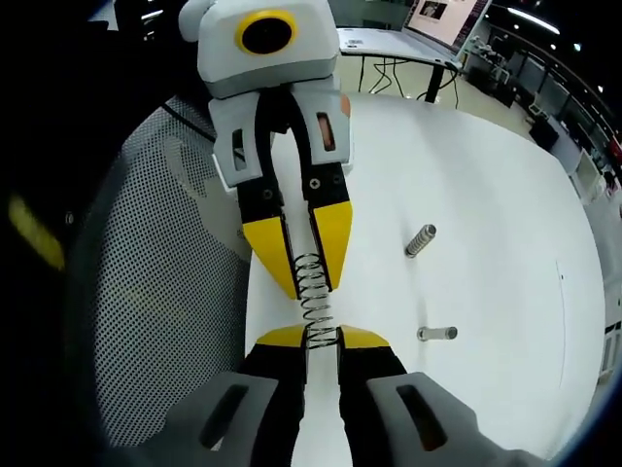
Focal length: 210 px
Query: What's the depth to the spot at x=171, y=249? Give it in m.
Result: 0.158 meters
Query: camera to the spot at x=281, y=65 distance pls
Give it in m.
Result: 0.074 meters
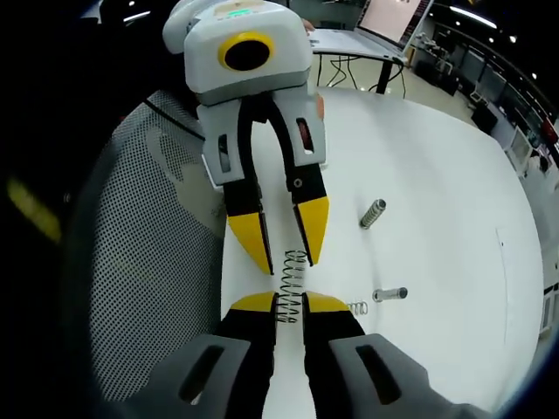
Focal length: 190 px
Query: What's the depth to the spot at x=142, y=148? Give it in m.
Result: 0.149 meters
Query: camera to the spot at x=394, y=278 distance pls
Give it in m.
Result: 0.199 meters
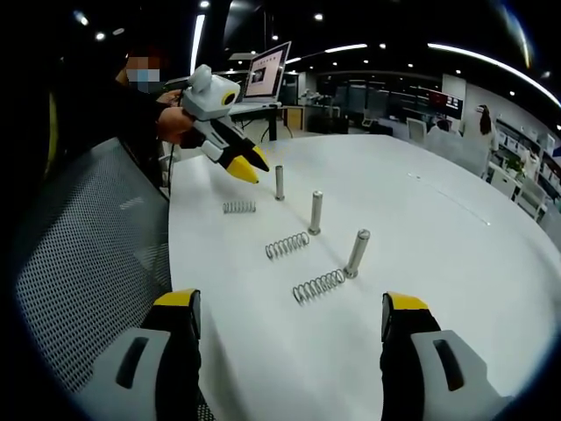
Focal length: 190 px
Query: What's the depth to the spot at x=256, y=185? Give it in m.
Result: 0.364 meters
Query: camera to the spot at x=197, y=294 distance pls
Give it in m.
Result: 0.103 meters
